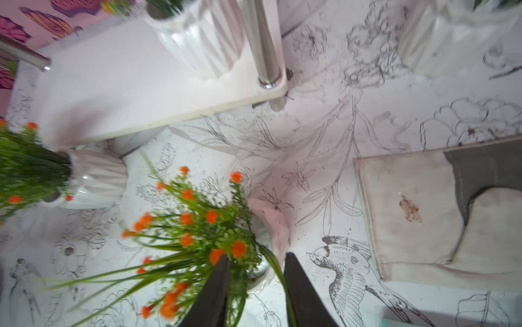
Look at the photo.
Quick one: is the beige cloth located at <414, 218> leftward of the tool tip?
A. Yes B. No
B. No
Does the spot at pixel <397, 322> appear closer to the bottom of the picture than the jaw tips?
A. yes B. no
A. yes
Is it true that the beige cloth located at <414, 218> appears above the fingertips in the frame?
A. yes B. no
A. yes
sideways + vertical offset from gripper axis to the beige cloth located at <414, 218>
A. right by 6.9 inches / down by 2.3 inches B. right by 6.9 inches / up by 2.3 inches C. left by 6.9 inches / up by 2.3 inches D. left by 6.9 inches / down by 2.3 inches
A. right by 6.9 inches / down by 2.3 inches
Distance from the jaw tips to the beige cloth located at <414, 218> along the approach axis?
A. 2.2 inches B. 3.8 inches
B. 3.8 inches
